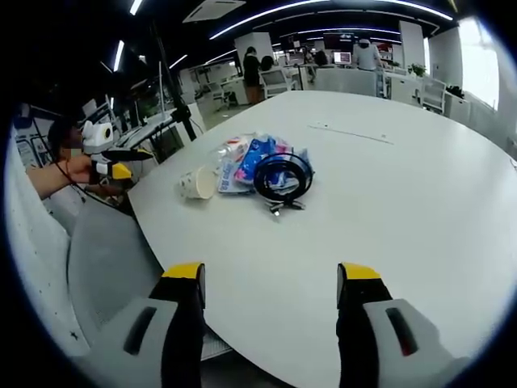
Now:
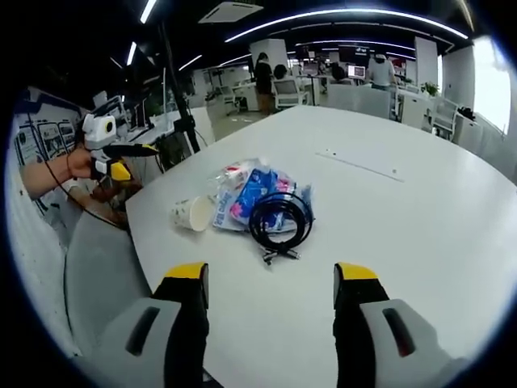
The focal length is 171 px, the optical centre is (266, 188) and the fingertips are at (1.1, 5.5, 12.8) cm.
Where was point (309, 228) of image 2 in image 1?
[310, 182]
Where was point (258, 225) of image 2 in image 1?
[263, 183]
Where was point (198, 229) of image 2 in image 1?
[205, 197]
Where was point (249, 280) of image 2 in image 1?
[258, 233]
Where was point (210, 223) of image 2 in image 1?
[216, 190]
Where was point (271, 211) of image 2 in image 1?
[273, 171]
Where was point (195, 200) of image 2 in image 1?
[200, 170]
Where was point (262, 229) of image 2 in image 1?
[266, 186]
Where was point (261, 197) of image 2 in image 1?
[262, 159]
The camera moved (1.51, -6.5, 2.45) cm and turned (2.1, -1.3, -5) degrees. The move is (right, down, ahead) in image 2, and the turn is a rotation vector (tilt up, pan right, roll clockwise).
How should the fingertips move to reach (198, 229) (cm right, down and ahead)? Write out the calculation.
In image 1: (205, 197)
Lens distortion: too large to triangulate
Depth ~ 32.0 cm
Right of the camera ~ -14.0 cm
Down from the camera ~ 8.4 cm
From the fingertips = (right, down, depth) - fingertips = (-14.0, 8.4, 32.0) - (1.1, 5.5, 12.8) = (-15.1, 2.9, 19.2) cm
Between the fingers? no
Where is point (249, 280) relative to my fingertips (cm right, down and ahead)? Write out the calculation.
In image 1: (258, 233)
Lens distortion: too large to triangulate
Depth ~ 24.5 cm
Right of the camera ~ -2.9 cm
Down from the camera ~ 14.7 cm
From the fingertips = (right, down, depth) - fingertips = (-2.9, 14.7, 24.5) - (1.1, 5.5, 12.8) = (-4.0, 9.2, 11.7) cm
Between the fingers? no
